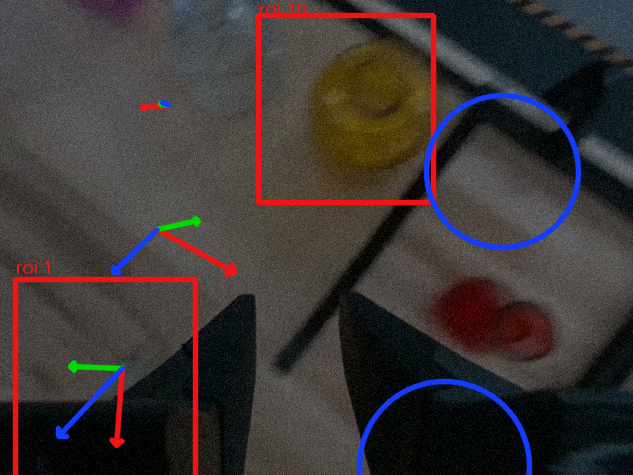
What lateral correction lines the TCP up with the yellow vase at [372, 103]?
1.7 in to the right
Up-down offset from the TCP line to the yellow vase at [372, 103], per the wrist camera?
1.7 in up
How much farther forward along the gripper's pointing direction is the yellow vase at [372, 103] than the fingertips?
around 4.5 in
